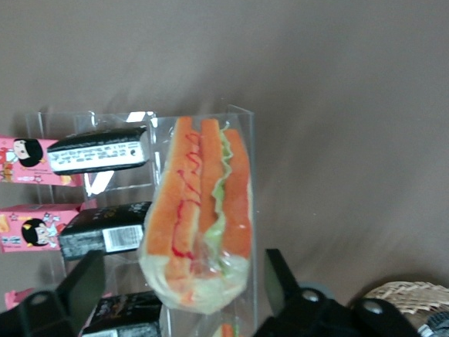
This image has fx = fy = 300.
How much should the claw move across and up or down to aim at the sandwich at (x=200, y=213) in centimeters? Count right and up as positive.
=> [0.8, 2.4]
